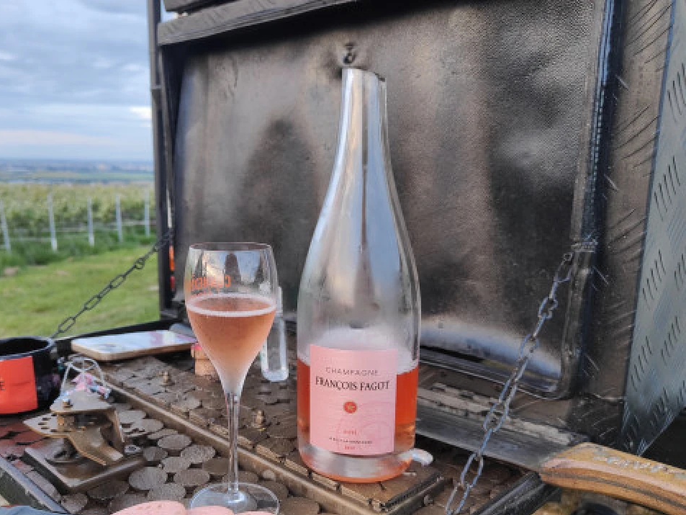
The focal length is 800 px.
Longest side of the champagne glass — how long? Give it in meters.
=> 0.175
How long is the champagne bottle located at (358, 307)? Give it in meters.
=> 0.300
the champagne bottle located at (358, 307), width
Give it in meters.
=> 0.087
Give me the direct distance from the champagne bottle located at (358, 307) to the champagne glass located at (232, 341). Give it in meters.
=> 0.131
